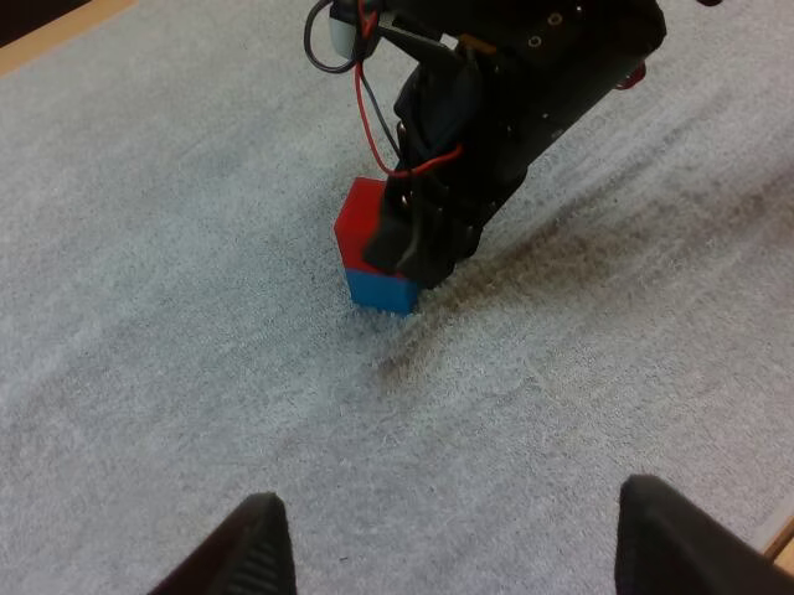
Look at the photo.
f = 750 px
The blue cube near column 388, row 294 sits 46 centimeters from the camera.
